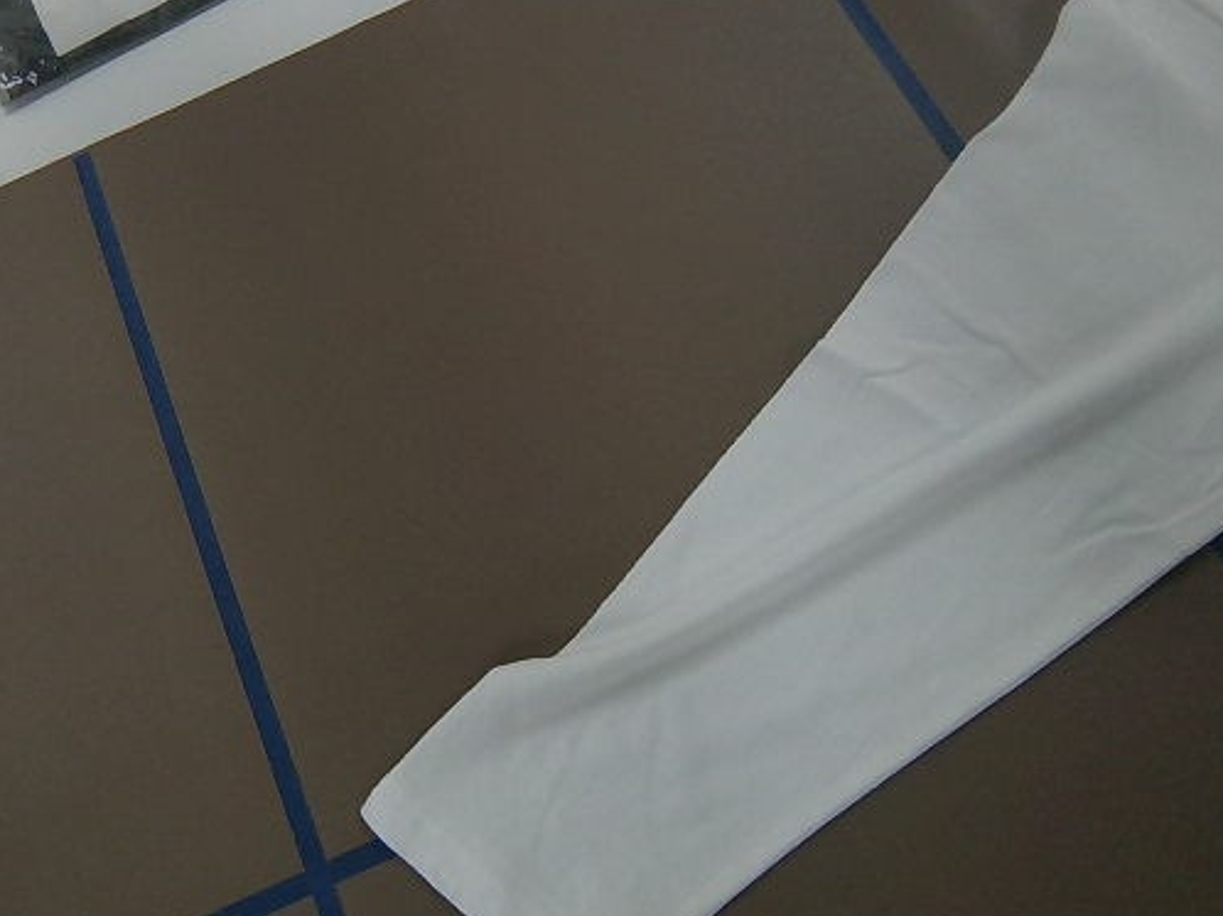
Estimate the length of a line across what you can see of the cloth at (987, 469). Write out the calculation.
Actual span ≈ 16.7 cm
Edge pixels: (828, 336), (1134, 593)
Span in pixels = sqrt((1134 - 828)^2 + (593 - 336)^2) = 400 px
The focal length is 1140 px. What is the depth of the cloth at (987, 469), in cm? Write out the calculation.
Depth = focal length * actual span / span in pixels = 1140 * 16.7 / 400 = 47.6 cm
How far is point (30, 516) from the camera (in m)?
0.56
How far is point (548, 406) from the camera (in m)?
0.54
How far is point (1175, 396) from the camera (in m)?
0.49
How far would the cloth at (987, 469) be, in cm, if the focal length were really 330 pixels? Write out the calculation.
Depth = focal length * actual span / span in pixels = 330 * 16.7 / 400 = 13.8 cm
